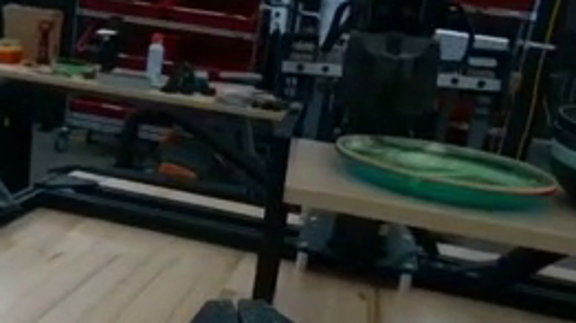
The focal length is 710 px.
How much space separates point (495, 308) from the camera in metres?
0.745

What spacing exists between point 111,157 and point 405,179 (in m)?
3.297

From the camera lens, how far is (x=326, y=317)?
2.117 ft

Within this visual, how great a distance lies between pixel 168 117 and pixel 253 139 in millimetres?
404

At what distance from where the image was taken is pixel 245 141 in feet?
10.290

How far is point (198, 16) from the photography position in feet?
12.152

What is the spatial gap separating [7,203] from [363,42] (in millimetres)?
406

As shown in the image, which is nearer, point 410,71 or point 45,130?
point 410,71

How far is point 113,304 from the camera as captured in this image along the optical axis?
0.587 meters

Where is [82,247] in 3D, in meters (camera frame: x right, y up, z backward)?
(-0.210, -0.087, -0.703)

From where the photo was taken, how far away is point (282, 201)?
47.5 cm

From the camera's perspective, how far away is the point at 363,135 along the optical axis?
60.1 centimetres

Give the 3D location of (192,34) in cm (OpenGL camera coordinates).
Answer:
(-50.6, 65.5, -370.8)

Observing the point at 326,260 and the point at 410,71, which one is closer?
the point at 410,71

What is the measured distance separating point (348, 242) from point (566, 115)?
26.8 cm

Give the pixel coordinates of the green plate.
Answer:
[438, 163]

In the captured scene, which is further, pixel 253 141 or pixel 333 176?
pixel 253 141

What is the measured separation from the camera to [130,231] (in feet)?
2.550
